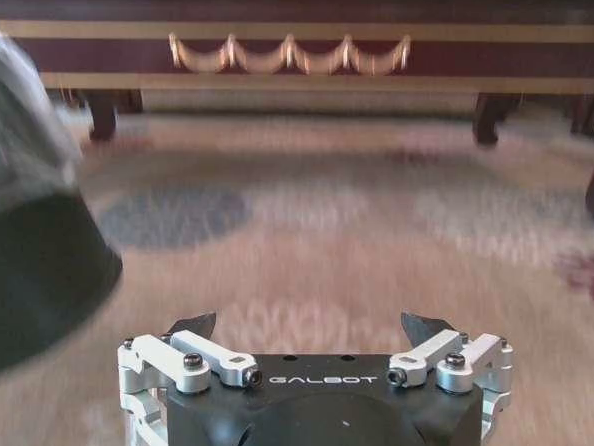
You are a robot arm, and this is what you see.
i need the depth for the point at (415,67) 76.6 cm
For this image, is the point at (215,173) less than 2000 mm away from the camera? Yes
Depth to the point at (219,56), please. 75.5 cm
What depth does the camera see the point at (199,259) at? 77.3 cm
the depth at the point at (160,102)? 194.5 cm
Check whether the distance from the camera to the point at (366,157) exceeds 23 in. Yes
